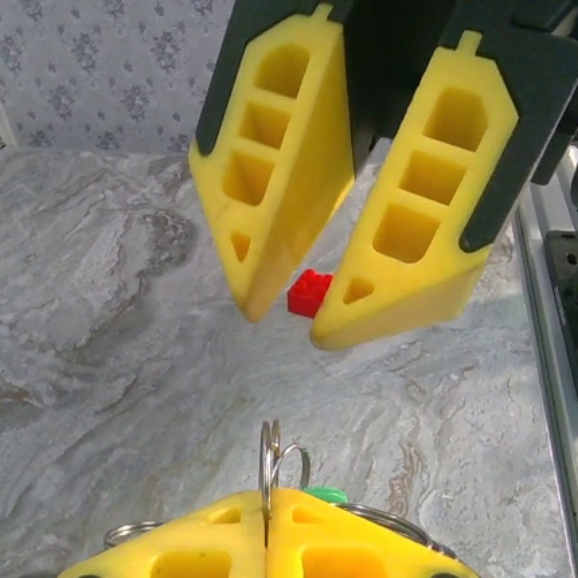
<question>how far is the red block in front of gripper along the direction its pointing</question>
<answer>approximately 11.9 in</answer>
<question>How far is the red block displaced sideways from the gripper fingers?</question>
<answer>1.4 in to the right</answer>
